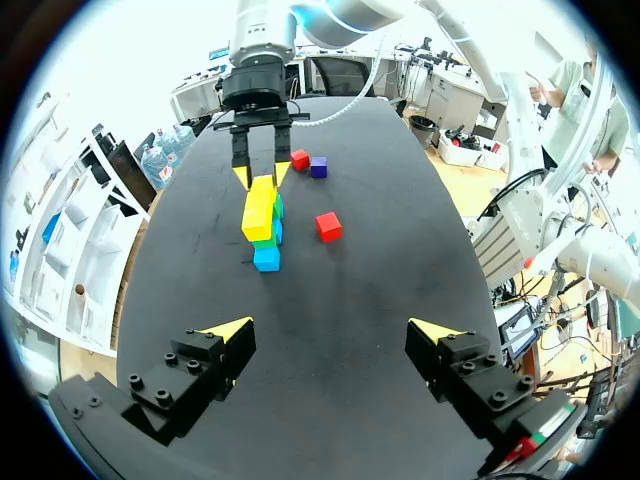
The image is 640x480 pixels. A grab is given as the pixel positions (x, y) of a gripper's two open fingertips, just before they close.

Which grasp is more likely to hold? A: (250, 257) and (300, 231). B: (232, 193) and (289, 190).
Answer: B

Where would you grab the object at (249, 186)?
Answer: [[239, 217], [290, 205]]

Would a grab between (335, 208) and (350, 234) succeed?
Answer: No

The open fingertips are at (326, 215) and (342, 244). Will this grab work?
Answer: Yes

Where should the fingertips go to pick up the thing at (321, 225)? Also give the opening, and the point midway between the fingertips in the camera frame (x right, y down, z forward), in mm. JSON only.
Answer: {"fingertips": [[312, 236], [343, 225]], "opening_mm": 52, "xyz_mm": [-2, -21, 327]}

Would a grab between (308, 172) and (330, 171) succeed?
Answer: Yes

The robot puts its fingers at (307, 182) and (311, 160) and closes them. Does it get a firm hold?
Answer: No

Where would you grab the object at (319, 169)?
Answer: [[307, 171], [332, 170]]

